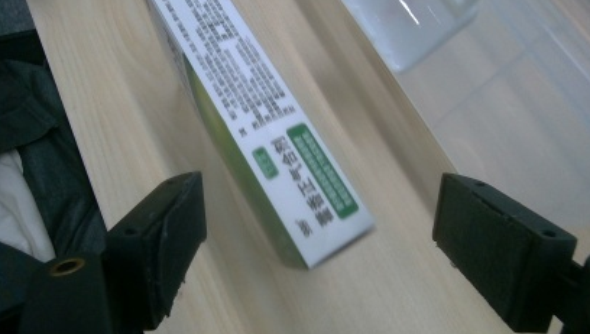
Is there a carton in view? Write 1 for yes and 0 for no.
1
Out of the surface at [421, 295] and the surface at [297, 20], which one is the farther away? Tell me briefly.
The surface at [297, 20] is more distant.
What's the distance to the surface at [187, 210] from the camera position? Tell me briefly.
I'd say 83 millimetres.
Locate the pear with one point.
The camera can't see the pear from here.
